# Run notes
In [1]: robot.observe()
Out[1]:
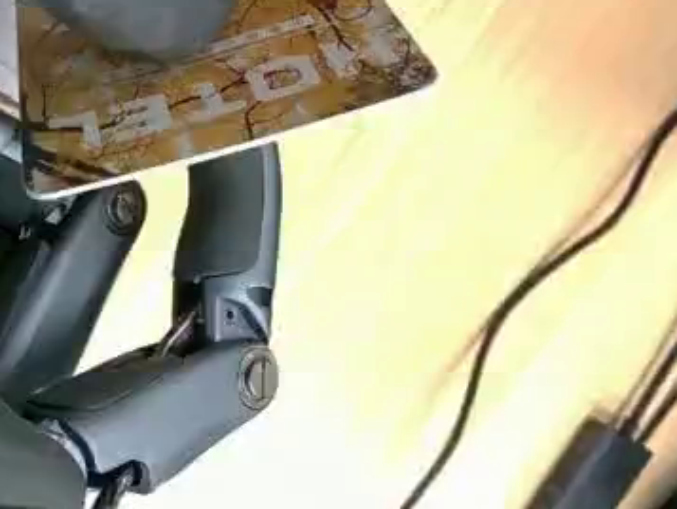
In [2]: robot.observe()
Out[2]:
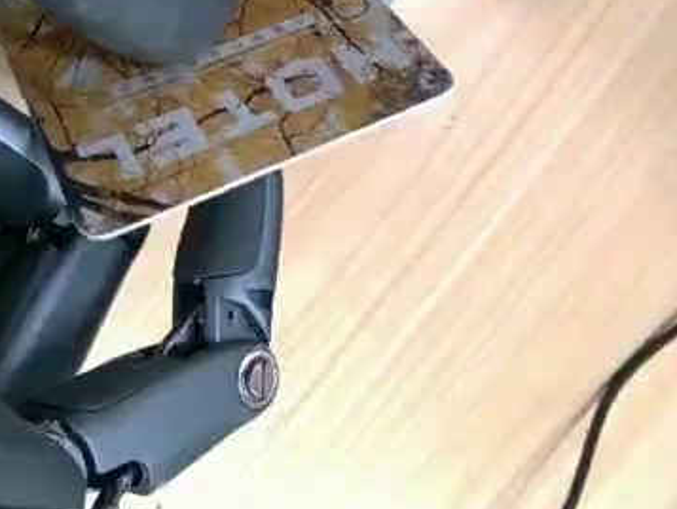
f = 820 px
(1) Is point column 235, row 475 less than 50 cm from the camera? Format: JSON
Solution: {"result": true}
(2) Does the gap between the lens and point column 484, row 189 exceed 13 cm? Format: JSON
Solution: {"result": true}
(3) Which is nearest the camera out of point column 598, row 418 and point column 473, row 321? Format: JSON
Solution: {"result": "point column 473, row 321"}
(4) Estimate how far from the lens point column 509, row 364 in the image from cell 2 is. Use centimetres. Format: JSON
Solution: {"result_cm": 31.3}
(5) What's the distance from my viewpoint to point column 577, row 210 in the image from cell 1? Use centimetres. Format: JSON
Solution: {"result_cm": 37.8}
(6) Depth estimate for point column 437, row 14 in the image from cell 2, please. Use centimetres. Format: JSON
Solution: {"result_cm": 23.3}
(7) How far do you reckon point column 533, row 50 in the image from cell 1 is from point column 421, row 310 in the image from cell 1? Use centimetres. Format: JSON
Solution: {"result_cm": 11.0}
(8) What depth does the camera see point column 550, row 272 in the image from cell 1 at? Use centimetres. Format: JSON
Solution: {"result_cm": 37.7}
